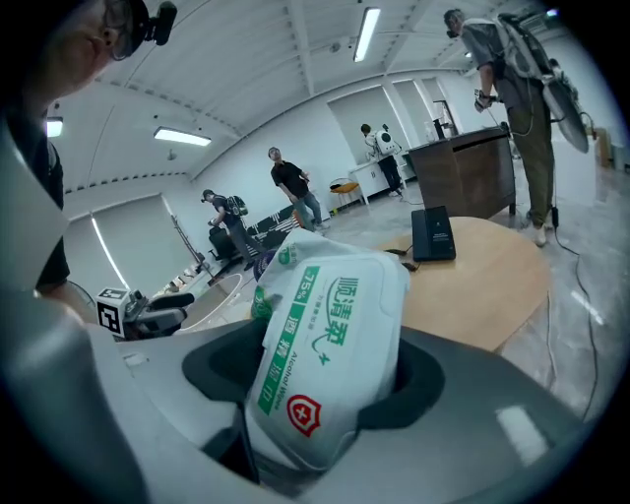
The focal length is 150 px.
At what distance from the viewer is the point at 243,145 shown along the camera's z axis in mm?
2987

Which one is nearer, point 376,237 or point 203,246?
point 376,237

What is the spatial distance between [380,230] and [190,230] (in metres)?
4.032

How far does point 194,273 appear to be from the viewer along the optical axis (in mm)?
2941

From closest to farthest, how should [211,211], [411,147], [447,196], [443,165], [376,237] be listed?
[443,165]
[447,196]
[376,237]
[411,147]
[211,211]

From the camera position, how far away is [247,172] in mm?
3241

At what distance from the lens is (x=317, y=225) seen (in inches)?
107.74

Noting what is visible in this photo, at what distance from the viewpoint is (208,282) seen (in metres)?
3.003

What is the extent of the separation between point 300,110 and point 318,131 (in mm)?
653

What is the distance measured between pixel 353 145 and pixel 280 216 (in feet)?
7.909

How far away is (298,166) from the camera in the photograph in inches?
124.44

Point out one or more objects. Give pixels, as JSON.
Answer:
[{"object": "pack", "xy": [330, 335]}]

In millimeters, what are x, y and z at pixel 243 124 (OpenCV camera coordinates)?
(-1559, -2772, 2625)

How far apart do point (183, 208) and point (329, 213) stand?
3632 millimetres

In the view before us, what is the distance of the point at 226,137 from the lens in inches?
108.79

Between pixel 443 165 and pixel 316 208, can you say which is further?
pixel 316 208

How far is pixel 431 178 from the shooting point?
0.872 meters

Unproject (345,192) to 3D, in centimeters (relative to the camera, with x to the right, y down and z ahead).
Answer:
(63.7, -108.7, 282.2)
